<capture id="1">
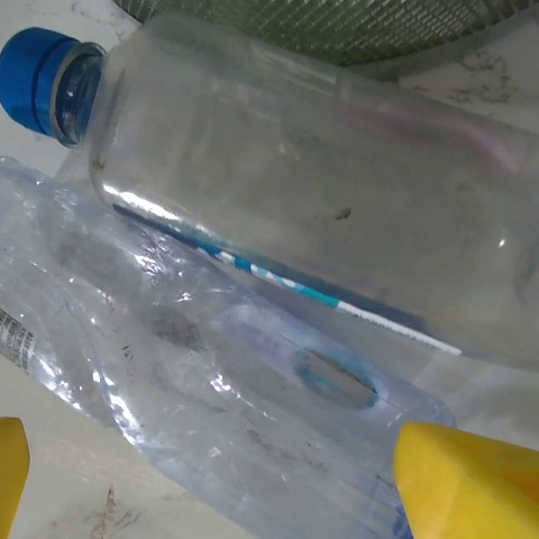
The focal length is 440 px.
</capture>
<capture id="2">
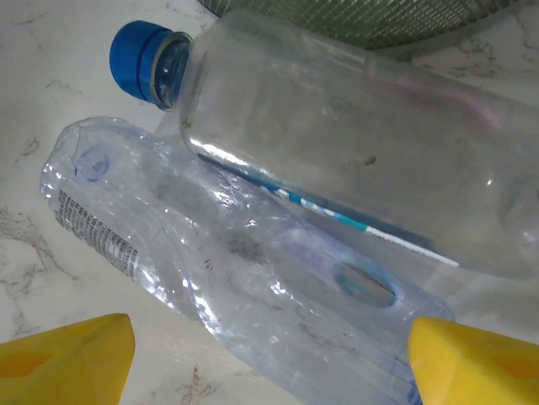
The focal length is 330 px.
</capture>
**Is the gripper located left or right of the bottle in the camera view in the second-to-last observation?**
Left

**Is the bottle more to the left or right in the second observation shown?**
Right

